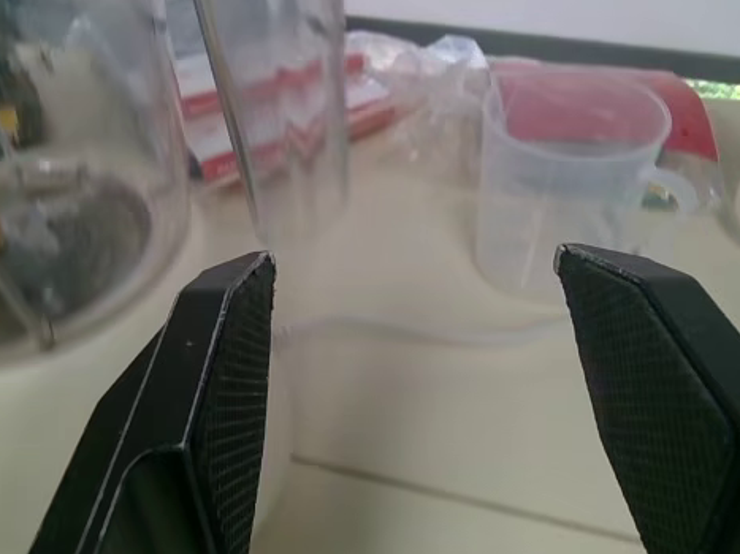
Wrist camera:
range to the spot at (x=595, y=390) ... 0.092 m.
distance between the spot at (x=511, y=274) and the spot at (x=449, y=162) ... 0.108 m.
the spot at (x=511, y=274) camera range ... 0.342 m.
the spot at (x=415, y=75) depth estimate ... 0.460 m.
the spot at (x=591, y=211)/the spot at (x=419, y=65) farther from lens ... The spot at (x=419, y=65).
the spot at (x=488, y=171) z-depth ... 0.316 m.
the spot at (x=449, y=162) depth value ... 0.416 m.
